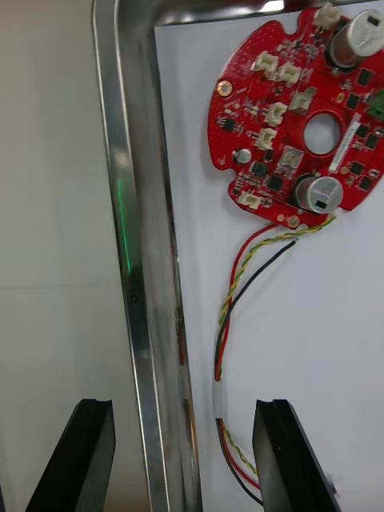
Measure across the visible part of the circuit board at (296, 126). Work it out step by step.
Actual size ~ 8.5 cm
Opposite edges: (296, 32), (296, 226)
Size in pixels = 226 - 32 = 194 px
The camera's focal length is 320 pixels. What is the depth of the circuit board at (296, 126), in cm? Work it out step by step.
Distance = focal length * actual size / size in pixels = 320 * 8.5 / 194 = 14.0 cm
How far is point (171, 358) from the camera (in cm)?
16.9
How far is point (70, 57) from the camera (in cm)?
15.8
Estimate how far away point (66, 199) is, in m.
0.173
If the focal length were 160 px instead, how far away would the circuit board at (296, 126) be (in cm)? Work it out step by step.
Distance = focal length * actual size / size in pixels = 160 * 8.5 / 194 = 7.0 cm
